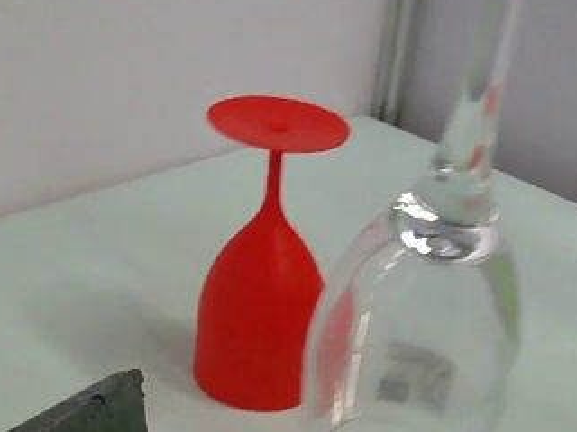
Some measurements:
Looking at this photo, what's the depth of point (100, 42)?
[A] 156 mm [B] 318 mm [C] 647 mm [D] 77 mm
-> C
Give the range difference of point (532, 184) relative to point (27, 63).
[A] 57 mm [B] 466 mm [C] 114 mm [D] 231 mm
-> D
please estimate depth for point (67, 152)
[A] 235 mm [B] 1113 mm [C] 395 mm [D] 663 mm
-> D
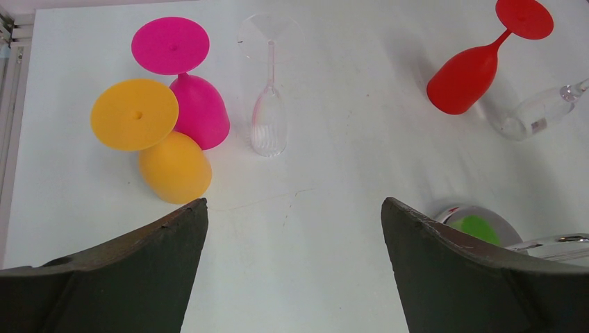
Looking at this photo, what's the depth of point (108, 130)?
[A] 81 mm [B] 259 mm [C] 145 mm [D] 463 mm
-> B
Give the range difference of point (445, 42) relative to point (460, 314).
[A] 214 mm [B] 490 mm [C] 741 mm [D] 324 mm
-> B
please estimate depth for point (194, 24)
[A] 310 mm [B] 625 mm
-> A
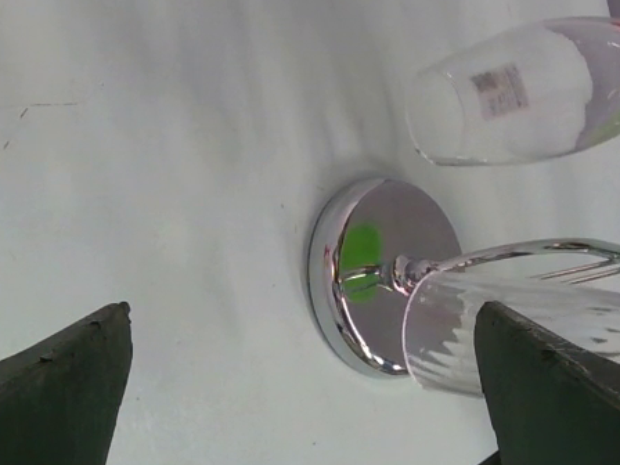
Looking at this photo, what's the depth of point (111, 11)?
[A] 2054 mm [B] 613 mm [C] 335 mm [D] 1122 mm
-> C
Give the range difference of point (541, 11) relative to point (241, 323).
[A] 63 mm [B] 135 mm [C] 287 mm
-> C
please estimate depth for point (323, 209)
[A] 258 mm [B] 413 mm
-> B
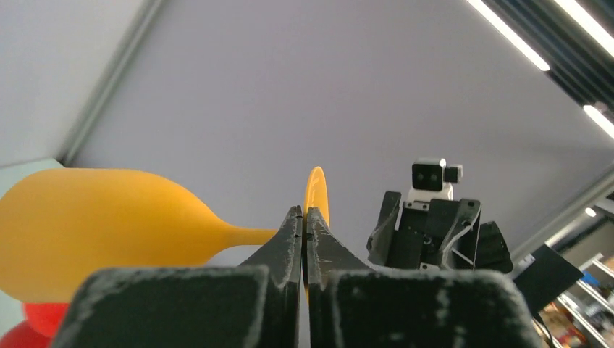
Looking at this photo, what's the depth of point (452, 205)?
[A] 182 mm [B] 387 mm
-> B
please estimate depth for point (408, 188)
[A] 768 mm [B] 1498 mm
-> A
